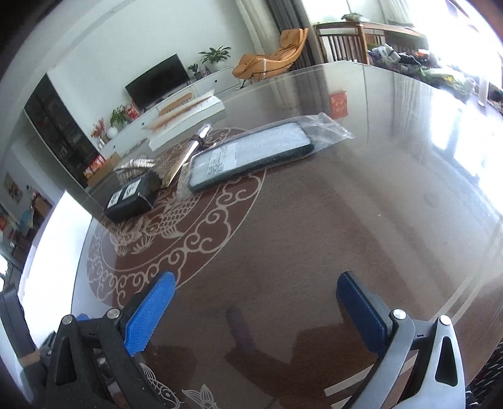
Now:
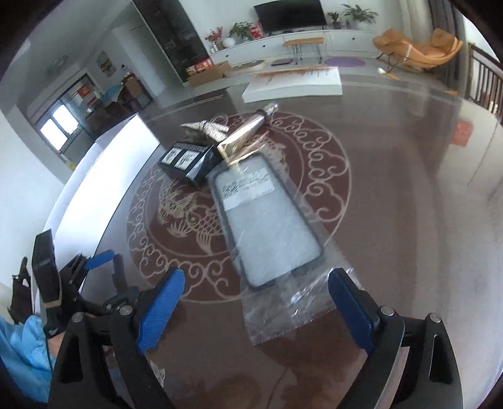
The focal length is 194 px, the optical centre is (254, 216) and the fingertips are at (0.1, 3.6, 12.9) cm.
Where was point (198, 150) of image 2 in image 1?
[138, 178]
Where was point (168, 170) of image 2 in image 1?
[114, 213]
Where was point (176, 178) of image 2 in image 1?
[122, 219]
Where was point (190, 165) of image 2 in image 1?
[137, 189]
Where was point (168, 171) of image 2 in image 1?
[113, 217]
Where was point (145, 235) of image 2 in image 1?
[112, 276]
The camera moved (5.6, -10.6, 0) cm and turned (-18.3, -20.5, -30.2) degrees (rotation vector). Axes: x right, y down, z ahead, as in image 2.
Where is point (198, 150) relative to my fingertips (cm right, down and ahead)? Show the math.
Match in image 1: (138, 178)
Lens distortion: too large to triangulate
Depth by eye ~ 25.1 cm
Right of the camera ~ -7.8 cm
Down from the camera ~ -9.2 cm
Offset = (right, down, depth) - fingertips = (-7.8, -9.2, 25.1) - (0.1, 3.6, 12.9) = (-7.9, -12.8, 12.2) cm
Is that point where the fingertips would close? no
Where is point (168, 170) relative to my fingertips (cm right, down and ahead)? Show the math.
Match in image 1: (114, 213)
Lens distortion: too large to triangulate
Depth by eye ~ 26.8 cm
Right of the camera ~ -13.1 cm
Down from the camera ~ -7.0 cm
Offset = (right, down, depth) - fingertips = (-13.1, -7.0, 26.8) - (0.1, 3.6, 12.9) = (-13.2, -10.6, 13.9) cm
Is that point where the fingertips would close? no
